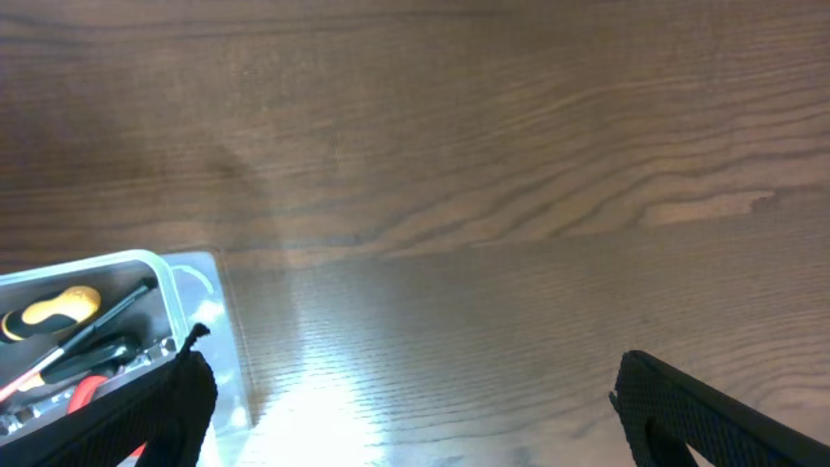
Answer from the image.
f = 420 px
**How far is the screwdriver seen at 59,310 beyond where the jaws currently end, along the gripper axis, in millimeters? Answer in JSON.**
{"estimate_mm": 188}

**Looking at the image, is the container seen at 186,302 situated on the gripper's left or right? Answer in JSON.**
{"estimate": "left"}

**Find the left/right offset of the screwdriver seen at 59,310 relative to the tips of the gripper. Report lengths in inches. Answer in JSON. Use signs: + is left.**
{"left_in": 10.5}

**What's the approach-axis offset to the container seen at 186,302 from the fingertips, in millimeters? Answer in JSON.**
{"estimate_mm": 220}

